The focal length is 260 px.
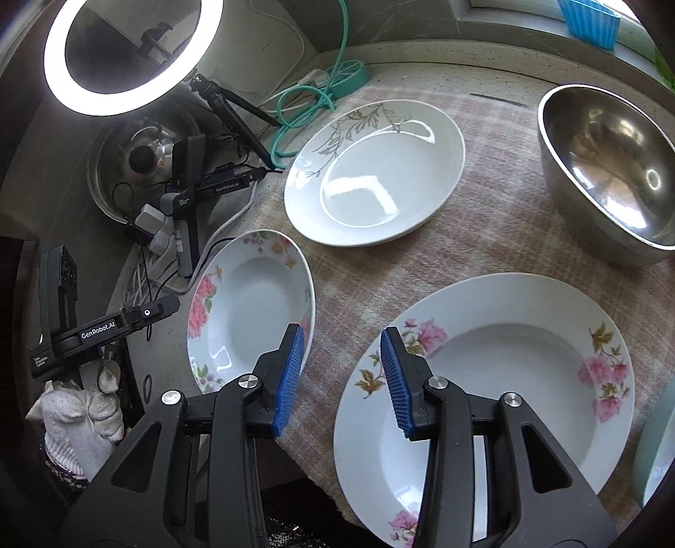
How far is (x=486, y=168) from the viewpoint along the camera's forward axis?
0.629 ft

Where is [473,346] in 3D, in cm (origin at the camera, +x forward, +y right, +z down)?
(14.1, 8.4, 5.0)

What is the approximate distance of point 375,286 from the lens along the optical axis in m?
0.205

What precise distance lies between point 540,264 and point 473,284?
62mm

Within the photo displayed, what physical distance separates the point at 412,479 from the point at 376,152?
292 mm

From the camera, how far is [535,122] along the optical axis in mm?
181

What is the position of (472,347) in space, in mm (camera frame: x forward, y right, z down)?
(142, 84, 51)

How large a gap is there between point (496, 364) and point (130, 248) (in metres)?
0.820

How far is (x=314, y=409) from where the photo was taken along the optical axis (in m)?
0.190

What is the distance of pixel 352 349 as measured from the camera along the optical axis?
0.195 m

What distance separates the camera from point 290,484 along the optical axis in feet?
0.564

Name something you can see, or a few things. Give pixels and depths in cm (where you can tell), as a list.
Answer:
- checked cloth (485,236): 17.3 cm
- ring light (131,55)
- steel bowl (608,177)

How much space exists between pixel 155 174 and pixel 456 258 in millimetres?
608

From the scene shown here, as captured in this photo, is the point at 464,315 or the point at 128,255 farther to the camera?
the point at 128,255

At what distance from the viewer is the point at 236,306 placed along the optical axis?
10.54 inches

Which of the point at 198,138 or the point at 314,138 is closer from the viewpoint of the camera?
the point at 314,138

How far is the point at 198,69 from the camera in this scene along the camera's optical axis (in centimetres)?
33.1

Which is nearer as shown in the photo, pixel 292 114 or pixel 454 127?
pixel 454 127
